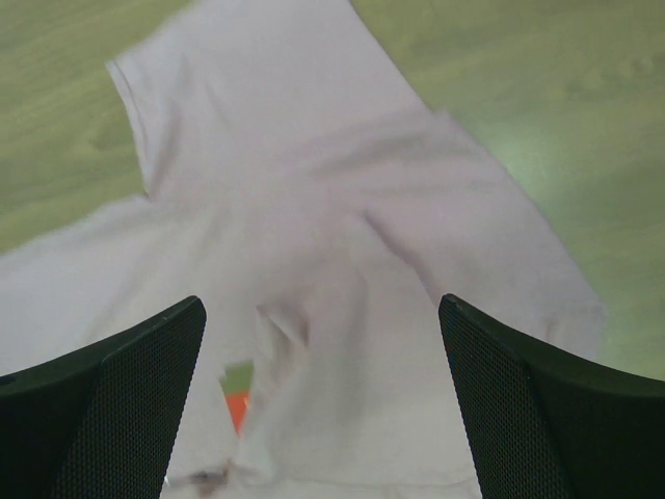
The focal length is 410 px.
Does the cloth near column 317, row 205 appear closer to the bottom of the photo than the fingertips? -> No.
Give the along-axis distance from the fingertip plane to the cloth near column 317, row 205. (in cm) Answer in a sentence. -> I'd say 12.2 centimeters.
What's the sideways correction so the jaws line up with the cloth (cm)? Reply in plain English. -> 0.5 centimeters to the left to line up with the cloth.
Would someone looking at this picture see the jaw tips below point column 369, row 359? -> No.
